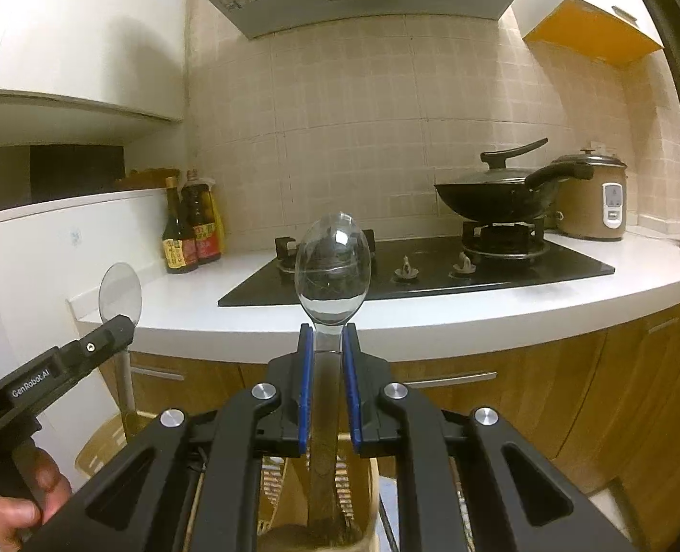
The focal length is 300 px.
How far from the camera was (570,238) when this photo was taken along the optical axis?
0.64 metres

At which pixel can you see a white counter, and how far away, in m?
(474, 312), 0.344 m

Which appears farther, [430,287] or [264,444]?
[430,287]

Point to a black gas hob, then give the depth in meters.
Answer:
(426,273), 0.490 meters

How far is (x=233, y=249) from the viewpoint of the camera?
0.96m

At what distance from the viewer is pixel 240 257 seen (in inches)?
33.54

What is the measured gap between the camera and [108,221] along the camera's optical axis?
0.54 m

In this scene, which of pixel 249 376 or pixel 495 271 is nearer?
pixel 249 376

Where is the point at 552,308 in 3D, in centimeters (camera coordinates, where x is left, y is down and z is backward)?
(-27.8, 4.5, -31.1)

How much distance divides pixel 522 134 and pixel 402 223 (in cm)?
52.0

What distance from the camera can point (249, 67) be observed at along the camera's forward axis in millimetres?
771

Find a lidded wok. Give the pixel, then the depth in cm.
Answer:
(498, 197), 49.1 cm

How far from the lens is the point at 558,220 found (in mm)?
694

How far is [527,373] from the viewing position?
1.166ft

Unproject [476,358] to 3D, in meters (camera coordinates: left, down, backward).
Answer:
(-0.181, 0.109, -0.349)

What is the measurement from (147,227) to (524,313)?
2.860 feet

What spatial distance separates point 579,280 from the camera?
14.59 inches

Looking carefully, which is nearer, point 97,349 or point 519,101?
point 97,349

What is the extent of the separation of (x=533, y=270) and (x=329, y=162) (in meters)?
0.65

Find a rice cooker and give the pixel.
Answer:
(593,201)

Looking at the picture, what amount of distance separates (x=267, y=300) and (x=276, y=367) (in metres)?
0.38
